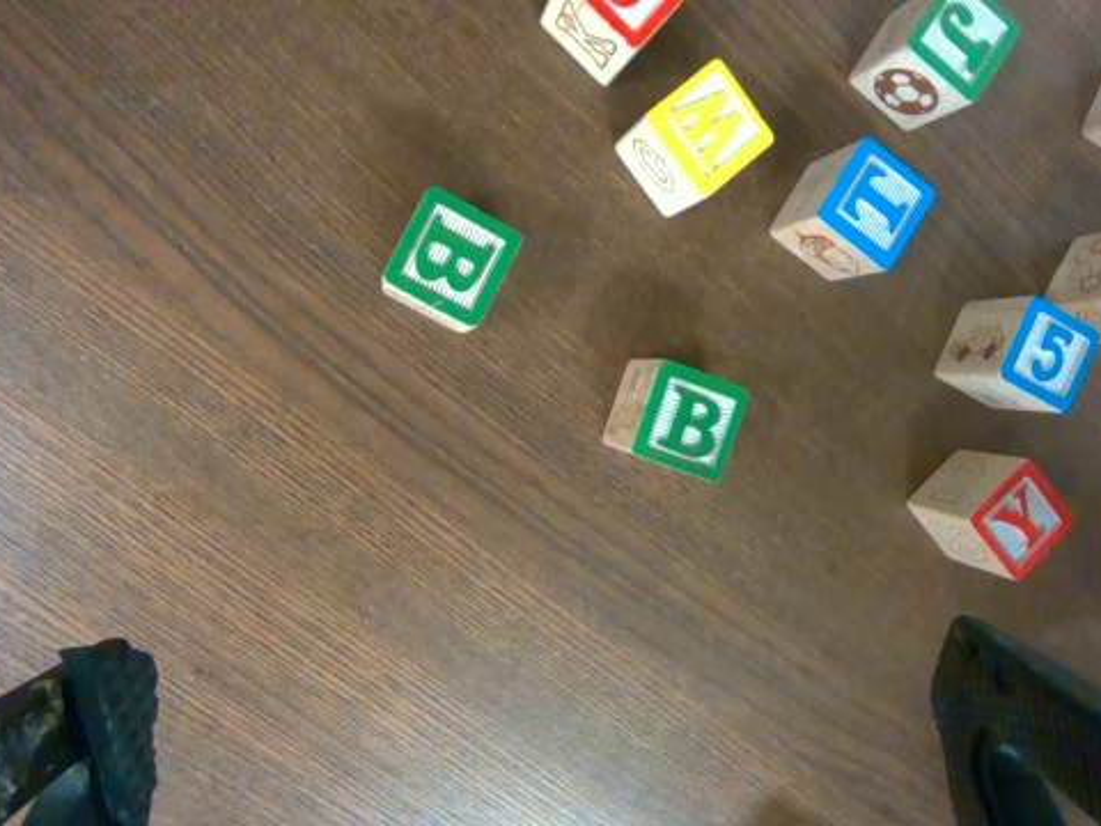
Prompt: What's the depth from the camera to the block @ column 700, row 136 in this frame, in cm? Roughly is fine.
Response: Around 22 centimetres.

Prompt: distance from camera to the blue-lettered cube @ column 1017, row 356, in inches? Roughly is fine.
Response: The camera is 9 inches from the blue-lettered cube @ column 1017, row 356.

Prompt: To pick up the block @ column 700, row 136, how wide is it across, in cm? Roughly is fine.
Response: roughly 4 centimetres

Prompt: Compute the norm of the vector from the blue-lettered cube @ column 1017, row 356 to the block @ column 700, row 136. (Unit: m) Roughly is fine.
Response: Approximately 0.13 metres.

